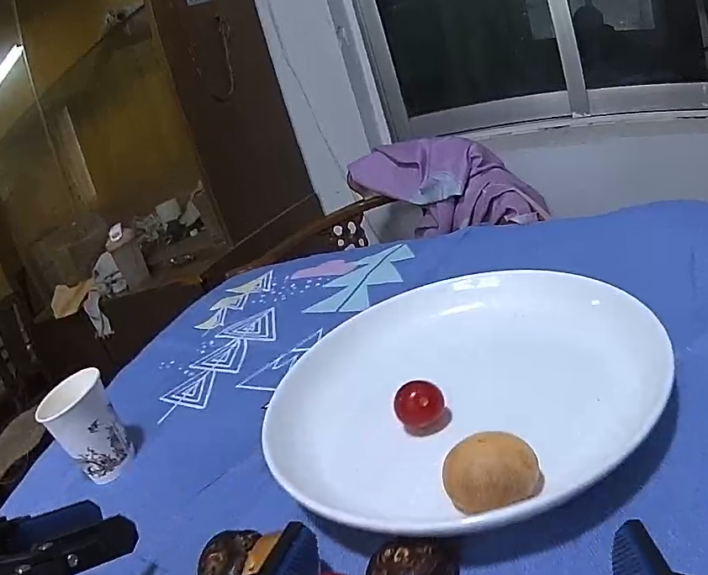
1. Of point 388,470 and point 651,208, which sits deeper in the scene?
Point 651,208.
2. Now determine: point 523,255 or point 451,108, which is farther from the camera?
Point 451,108.
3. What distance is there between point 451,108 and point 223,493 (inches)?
About 54.9 inches.
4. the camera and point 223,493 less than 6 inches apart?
No.
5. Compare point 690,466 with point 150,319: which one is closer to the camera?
Point 690,466.
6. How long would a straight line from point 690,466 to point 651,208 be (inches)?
About 14.8 inches.
